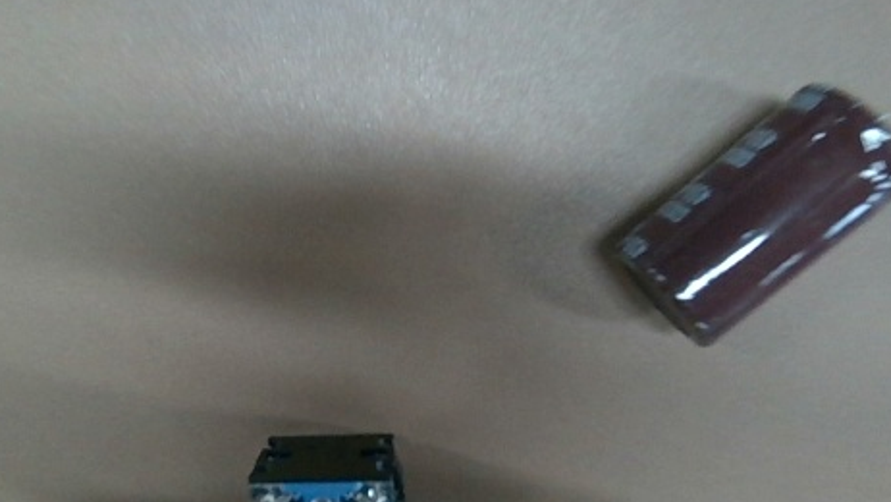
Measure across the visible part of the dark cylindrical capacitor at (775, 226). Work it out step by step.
Actual span ≈ 2.9 cm
Edge pixels: (719, 153), (807, 266)
Span in pixels = √((807 - 719)² + (266 - 153)²) = 143 px
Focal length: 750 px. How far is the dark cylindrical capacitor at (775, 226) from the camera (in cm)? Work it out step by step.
Distance from the camera = focal length × actual span / span in pixels = 750 × 2.9 / 143 = 15.2 cm
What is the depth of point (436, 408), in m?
0.187
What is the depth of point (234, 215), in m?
0.175
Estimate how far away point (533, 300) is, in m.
0.178
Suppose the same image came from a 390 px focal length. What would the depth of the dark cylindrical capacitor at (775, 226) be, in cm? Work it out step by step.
Distance from the camera = focal length × actual span / span in pixels = 390 × 2.9 / 143 = 7.9 cm
